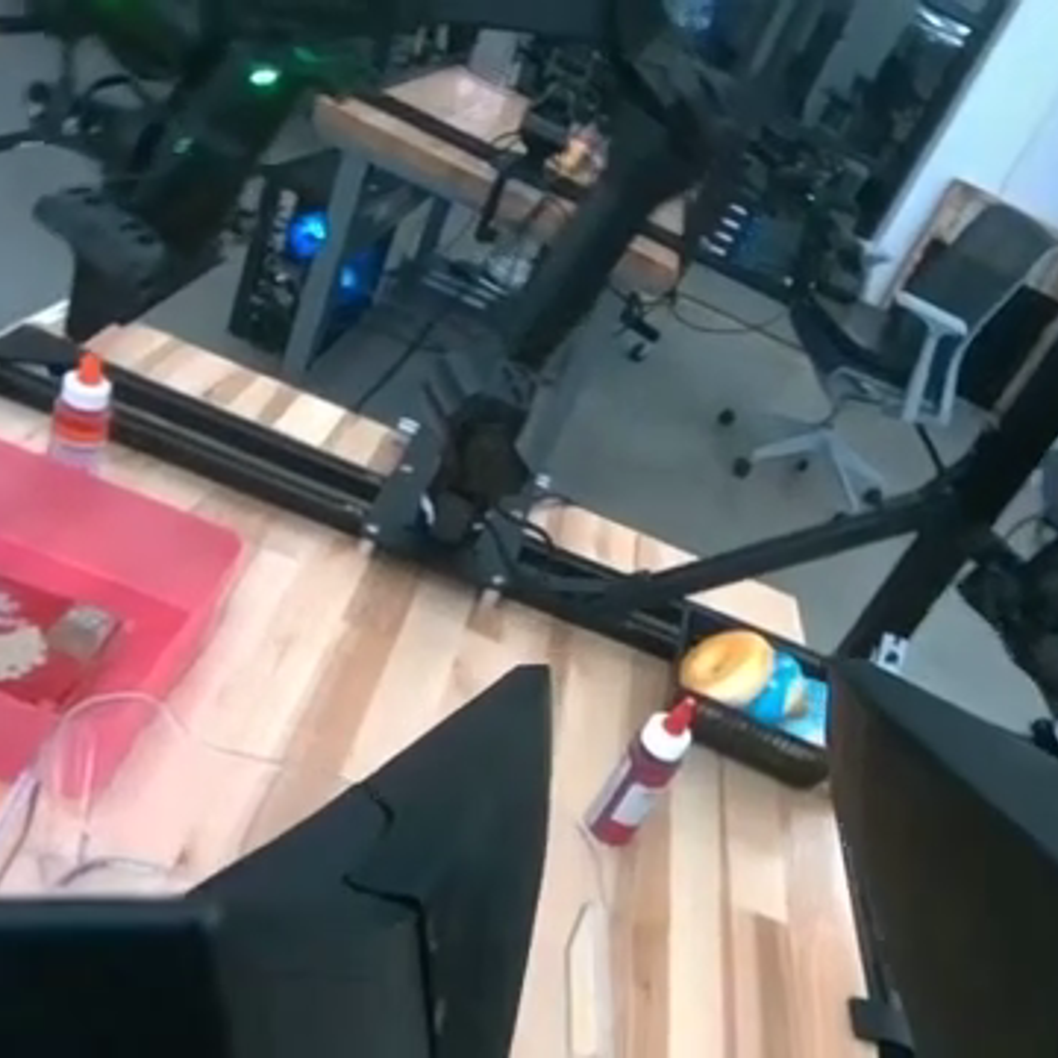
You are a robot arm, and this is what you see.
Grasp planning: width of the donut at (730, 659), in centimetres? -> 6 cm
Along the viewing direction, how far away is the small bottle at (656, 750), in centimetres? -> 59 cm
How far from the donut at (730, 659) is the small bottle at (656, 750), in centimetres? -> 16 cm
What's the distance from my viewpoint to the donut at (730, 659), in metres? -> 0.73 m
